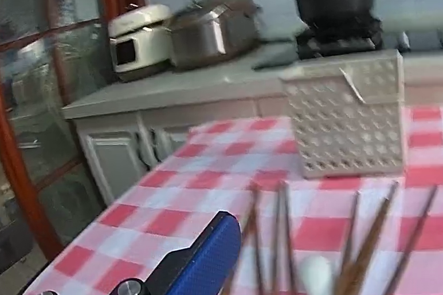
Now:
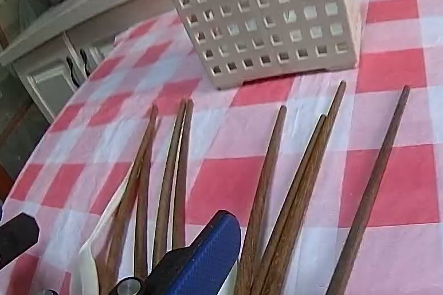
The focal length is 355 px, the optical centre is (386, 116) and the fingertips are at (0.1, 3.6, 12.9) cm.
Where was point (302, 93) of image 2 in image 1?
[369, 186]
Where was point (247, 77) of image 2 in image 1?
[329, 173]
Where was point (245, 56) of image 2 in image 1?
[331, 159]
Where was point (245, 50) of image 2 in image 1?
[333, 155]
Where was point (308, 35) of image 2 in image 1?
[376, 150]
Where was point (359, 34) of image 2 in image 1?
[406, 153]
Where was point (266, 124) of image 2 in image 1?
[346, 201]
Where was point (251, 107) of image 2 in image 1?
[333, 191]
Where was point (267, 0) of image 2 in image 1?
[354, 126]
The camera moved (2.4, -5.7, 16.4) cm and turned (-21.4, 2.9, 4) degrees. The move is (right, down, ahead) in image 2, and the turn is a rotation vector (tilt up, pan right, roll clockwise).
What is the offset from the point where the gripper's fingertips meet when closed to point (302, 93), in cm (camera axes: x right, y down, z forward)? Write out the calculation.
In image 1: (369, 186)
Lens distortion: small
Corrected for the turn = (369, 186) rotated by (21.4, -2.9, -4) degrees = (351, 54)
Disparity in x = 351 - 302 = 49 px
Pixels from centre = 351 - 386 = -35 px
Depth = (focal length * move right - pixels from centre * move ahead) / disparity = (355 * 2.4 - (-35) * 16.4) / 49 = (852 - (-574)) / 49 = 1426 / 49 = 29.1 cm
Right of the camera: about -7.1 cm
Down from the camera: about -1.9 cm
From the fingertips = (right, down, depth) - fingertips = (-7.1, -1.9, 29.1) - (0.1, 3.6, 12.9) = (-7.2, -5.5, 16.2) cm
Would the fingertips close on that exact spot? no
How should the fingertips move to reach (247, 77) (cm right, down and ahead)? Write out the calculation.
In image 1: (329, 173)
Lens distortion: too large to triangulate
Depth by eye: about 29.7 cm
Right of the camera: about -12.4 cm
Down from the camera: about -3.5 cm
From the fingertips = (right, down, depth) - fingertips = (-12.4, -3.5, 29.7) - (0.1, 3.6, 12.9) = (-12.5, -7.1, 16.8) cm
Would the fingertips close on that exact spot? no
